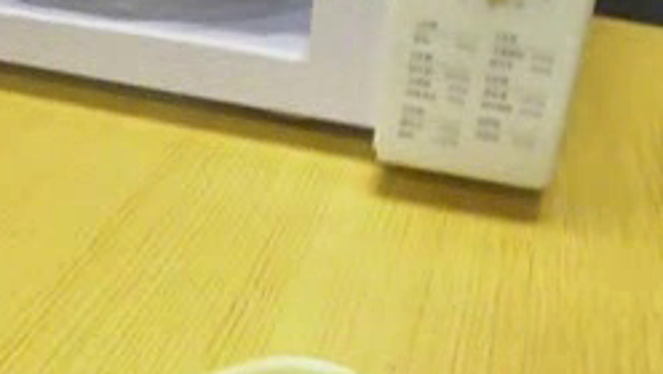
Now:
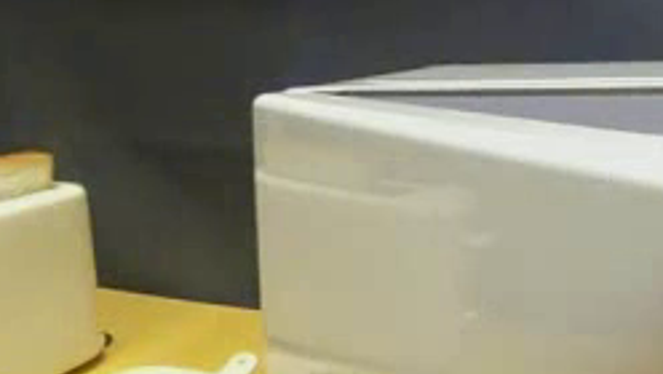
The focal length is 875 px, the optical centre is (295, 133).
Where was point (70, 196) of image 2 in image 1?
out of view
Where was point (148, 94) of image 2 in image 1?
out of view
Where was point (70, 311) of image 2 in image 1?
out of view
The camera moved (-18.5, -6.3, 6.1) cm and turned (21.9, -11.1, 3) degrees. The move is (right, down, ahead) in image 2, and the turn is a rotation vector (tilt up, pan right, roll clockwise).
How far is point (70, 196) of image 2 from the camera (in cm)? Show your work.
Match in image 1: out of view, so can't triangulate
Estimated depth ≈ 65.0 cm
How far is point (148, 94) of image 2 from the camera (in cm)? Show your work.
Match in image 1: out of view, so can't triangulate
Estimated depth ≈ 86.9 cm
